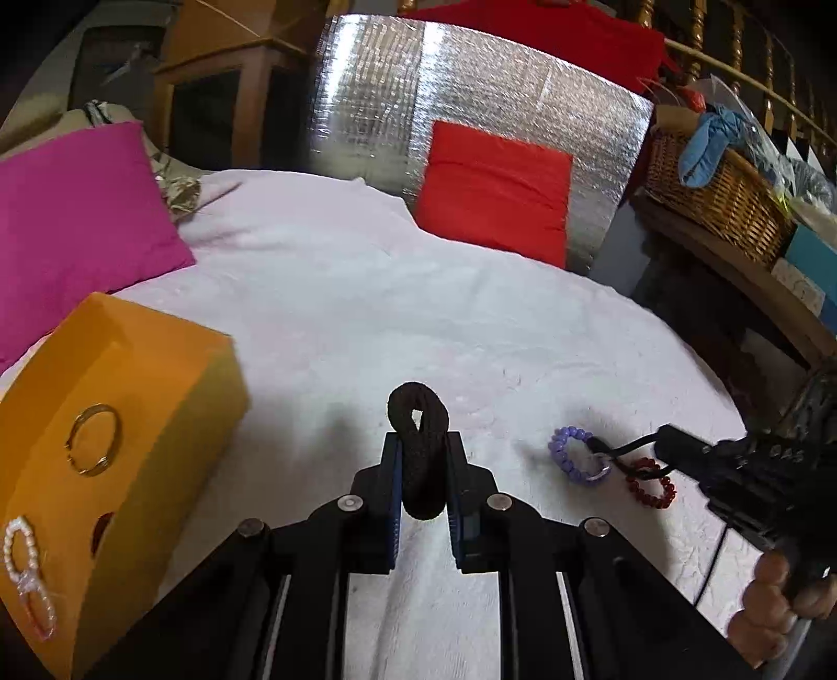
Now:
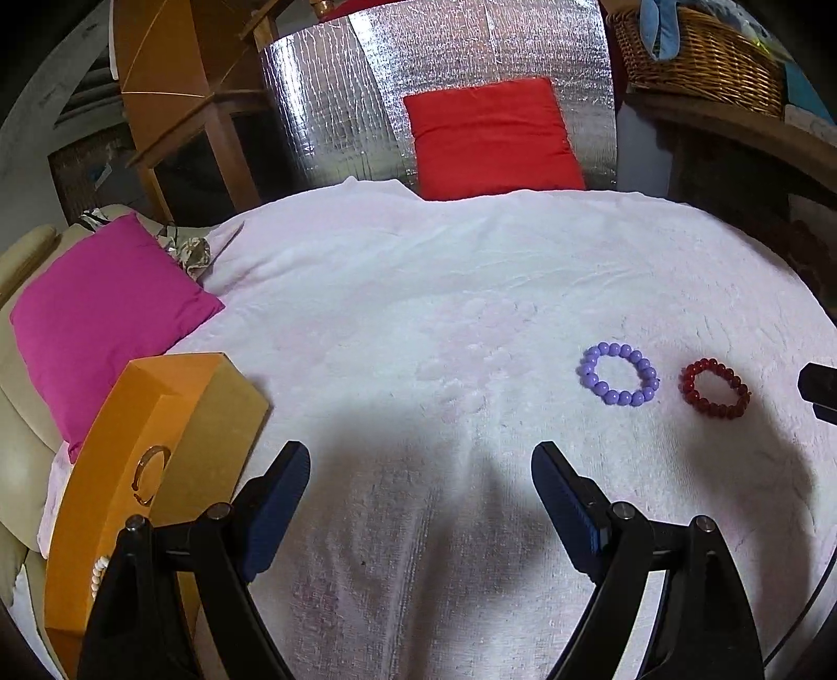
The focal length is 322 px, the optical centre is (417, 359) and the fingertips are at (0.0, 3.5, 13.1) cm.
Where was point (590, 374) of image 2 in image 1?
[560, 451]
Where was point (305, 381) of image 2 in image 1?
[284, 385]
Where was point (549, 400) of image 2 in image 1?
[523, 466]
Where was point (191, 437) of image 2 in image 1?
[178, 420]
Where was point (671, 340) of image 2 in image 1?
[622, 436]
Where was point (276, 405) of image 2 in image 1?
[253, 402]
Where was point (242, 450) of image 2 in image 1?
[215, 444]
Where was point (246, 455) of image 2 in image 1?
[217, 451]
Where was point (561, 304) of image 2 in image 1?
[541, 381]
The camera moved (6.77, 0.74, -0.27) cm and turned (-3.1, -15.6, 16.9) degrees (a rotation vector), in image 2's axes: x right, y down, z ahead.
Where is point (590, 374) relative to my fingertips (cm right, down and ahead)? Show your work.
Same point in image 1: (560, 451)
Lens distortion: large, but it has little effect on this depth
With the camera's turn undone = (560, 451) rotated by (3.1, 15.6, -16.9) degrees = (703, 381)
Shift in x = 703 − 590 = 113 px
Pixels from centre = 703 − 417 = 286 px
Depth = (focal length × move right − pixels from centre × move ahead) / shift = (322 × 6.77 − 286 × (-0.27)) / 113 = (2179.94 − (-77.22)) / 113 = 2257.16 / 113 = 20.0 cm
Right of the camera ≈ 11.9 cm
Down from the camera ≈ 1.0 cm
From the fingertips = (right, down, depth) − fingertips = (11.9, 1.0, 20.0) − (0.0, 3.5, 13.1) = (11.9, -2.5, 6.9) cm
Would the fingertips close on that exact spot? no
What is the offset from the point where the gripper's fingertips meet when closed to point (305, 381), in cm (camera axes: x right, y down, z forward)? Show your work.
Same point in image 1: (284, 385)
Lens distortion: small
With the camera's turn undone = (284, 385) rotated by (3.1, 15.6, -16.9) degrees = (387, 389)
Shift in x = 387 − 305 = 82 px
Pixels from centre = 387 − 417 = -30 px
Depth = (focal length × move right − pixels from centre × move ahead) / shift = (322 × 6.77 − (-30) × (-0.27)) / 82 = (2179.94 − 8.1) / 82 = 2171.84 / 82 = 26.5 cm
Right of the camera ≈ -9.6 cm
Down from the camera ≈ 1.8 cm
From the fingertips = (right, down, depth) − fingertips = (-9.6, 1.8, 26.5) − (0.0, 3.5, 13.1) = (-9.6, -1.7, 13.4) cm
Would the fingertips close on that exact spot? no
